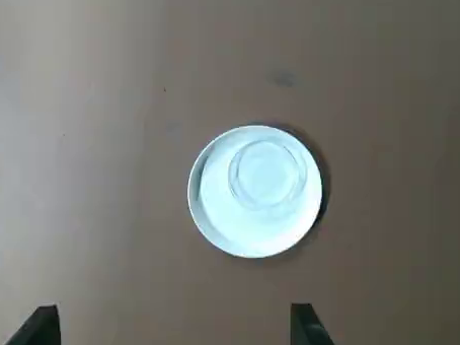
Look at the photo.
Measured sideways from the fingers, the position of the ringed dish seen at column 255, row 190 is 8.6cm right.
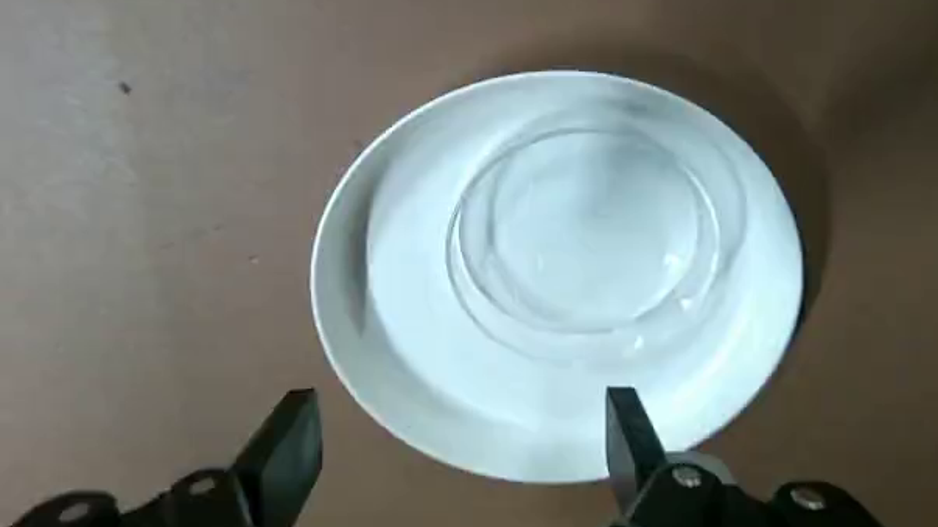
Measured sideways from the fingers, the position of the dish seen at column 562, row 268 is 3.3cm right.
